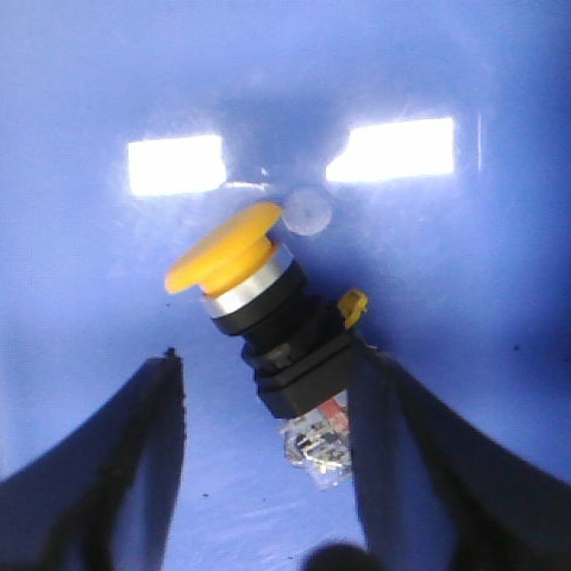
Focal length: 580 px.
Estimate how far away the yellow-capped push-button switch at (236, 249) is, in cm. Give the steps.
Physical span ≈ 3.3 cm
Edges: (181, 291), (280, 217)
Span in the image = sqrt((280 - 181)^2 + (291 - 217)^2) = 124 px
Depth = focal length * physical span / span in the image = 580 * 3.3 / 124 = 15.4 cm
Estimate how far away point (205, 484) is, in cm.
19.5
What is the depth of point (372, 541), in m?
0.109
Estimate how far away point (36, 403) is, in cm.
19.1
